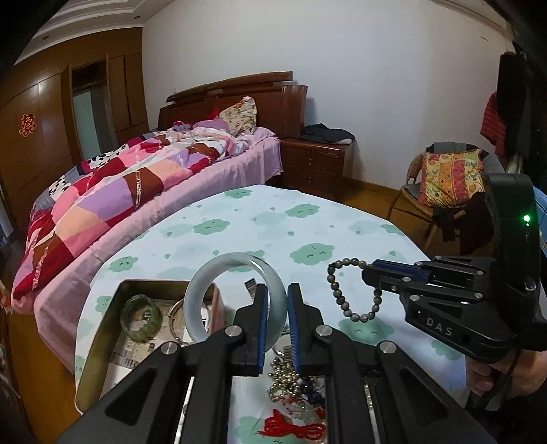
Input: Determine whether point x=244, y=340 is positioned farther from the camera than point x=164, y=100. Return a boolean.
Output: false
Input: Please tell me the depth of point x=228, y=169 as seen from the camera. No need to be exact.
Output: 1.2 m
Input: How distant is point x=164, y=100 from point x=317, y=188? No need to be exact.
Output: 2.6 m
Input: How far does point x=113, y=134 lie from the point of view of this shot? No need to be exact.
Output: 2.2 m
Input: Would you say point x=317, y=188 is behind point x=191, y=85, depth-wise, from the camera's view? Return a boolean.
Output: false
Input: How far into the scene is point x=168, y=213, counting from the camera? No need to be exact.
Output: 0.9 m
